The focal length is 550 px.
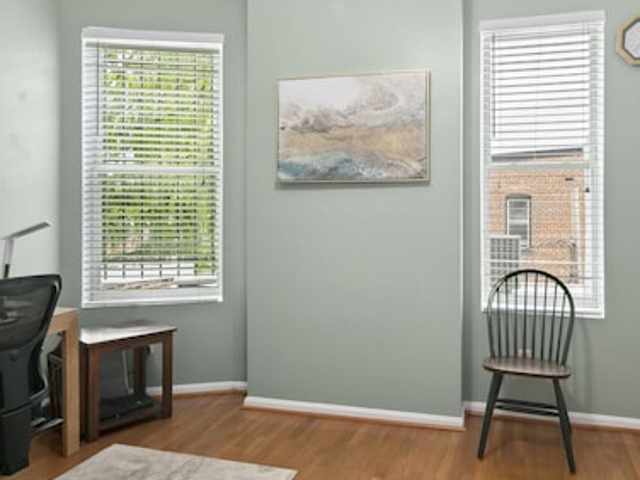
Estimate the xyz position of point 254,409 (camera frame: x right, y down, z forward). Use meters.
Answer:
(-0.42, 1.10, 3.80)

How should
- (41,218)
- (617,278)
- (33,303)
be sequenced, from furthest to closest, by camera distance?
(41,218) > (617,278) > (33,303)

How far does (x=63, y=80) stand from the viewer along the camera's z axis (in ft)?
12.9

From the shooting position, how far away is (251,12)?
12.0 ft

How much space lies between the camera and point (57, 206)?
13.0 ft

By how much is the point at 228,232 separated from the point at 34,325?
1.86 m

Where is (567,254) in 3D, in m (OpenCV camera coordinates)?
(1.52, 0.09, 3.30)

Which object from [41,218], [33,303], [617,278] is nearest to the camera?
[33,303]

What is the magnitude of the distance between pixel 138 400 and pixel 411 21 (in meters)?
2.90

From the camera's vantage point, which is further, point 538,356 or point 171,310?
point 171,310

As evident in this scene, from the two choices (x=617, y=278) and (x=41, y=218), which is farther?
(x=41, y=218)

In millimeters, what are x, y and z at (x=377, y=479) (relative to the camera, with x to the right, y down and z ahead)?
(288, 1160, 2799)

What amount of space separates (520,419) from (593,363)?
566 millimetres

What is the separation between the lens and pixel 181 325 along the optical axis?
4089mm

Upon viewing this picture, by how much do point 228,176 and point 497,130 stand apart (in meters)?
1.89

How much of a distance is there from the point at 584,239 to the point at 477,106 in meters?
1.05

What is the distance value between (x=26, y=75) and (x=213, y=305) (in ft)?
6.31

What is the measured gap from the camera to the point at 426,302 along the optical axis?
3387mm

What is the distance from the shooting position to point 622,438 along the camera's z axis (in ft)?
10.2

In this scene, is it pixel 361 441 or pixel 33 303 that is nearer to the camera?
pixel 33 303

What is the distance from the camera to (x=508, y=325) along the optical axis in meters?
3.38

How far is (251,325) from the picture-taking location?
12.5ft

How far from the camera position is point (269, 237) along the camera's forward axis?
12.2 ft
